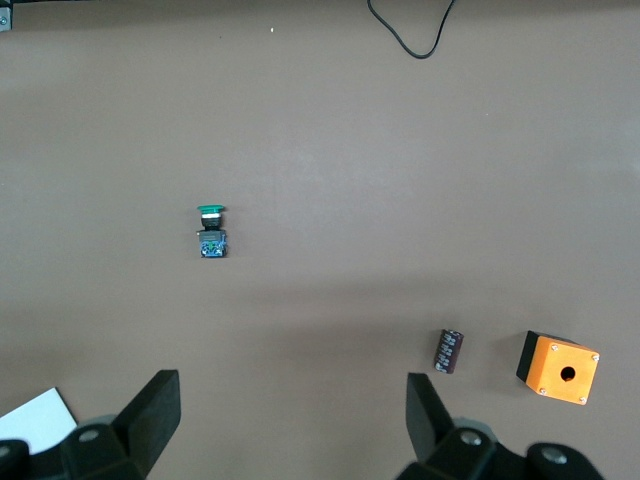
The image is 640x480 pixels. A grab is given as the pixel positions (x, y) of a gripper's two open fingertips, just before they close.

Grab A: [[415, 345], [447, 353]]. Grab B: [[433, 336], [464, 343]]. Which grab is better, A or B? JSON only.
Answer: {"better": "B", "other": "finger_hits_object"}

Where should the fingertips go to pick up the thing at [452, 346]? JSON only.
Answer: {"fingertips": [[432, 345], [460, 352]]}

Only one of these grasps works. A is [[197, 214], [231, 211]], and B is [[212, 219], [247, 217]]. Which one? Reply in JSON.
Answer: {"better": "A", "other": "finger_hits_object"}

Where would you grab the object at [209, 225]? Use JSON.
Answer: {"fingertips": [[197, 231], [232, 230]]}

